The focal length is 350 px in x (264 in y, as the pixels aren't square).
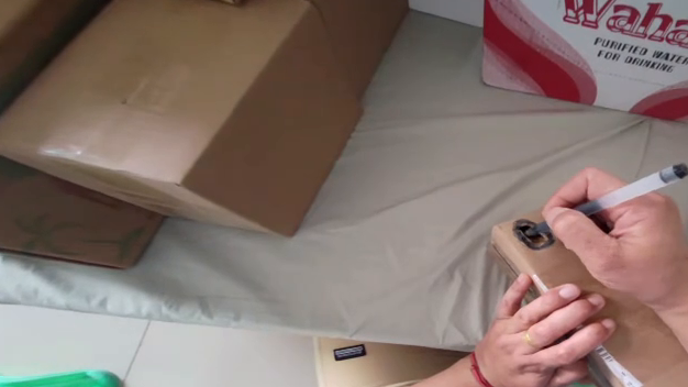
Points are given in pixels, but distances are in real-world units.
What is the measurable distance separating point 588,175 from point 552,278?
9.8cm

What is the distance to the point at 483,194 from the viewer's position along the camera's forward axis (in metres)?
0.376

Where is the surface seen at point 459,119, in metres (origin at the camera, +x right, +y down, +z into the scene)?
(0.126, -0.119, 0.436)

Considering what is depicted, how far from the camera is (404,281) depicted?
1.155 ft

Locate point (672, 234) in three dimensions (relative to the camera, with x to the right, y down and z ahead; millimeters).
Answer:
(164, 18, 138)

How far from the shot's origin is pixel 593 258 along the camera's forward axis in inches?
6.04

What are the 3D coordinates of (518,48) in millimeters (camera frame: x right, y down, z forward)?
(174, -205, 387)

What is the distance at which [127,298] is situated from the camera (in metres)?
0.426

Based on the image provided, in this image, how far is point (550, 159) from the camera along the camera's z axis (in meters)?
0.374

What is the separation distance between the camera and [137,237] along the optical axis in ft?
1.419

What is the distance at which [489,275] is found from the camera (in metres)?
0.328

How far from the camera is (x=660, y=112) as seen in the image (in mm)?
362

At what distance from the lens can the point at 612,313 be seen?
181 mm
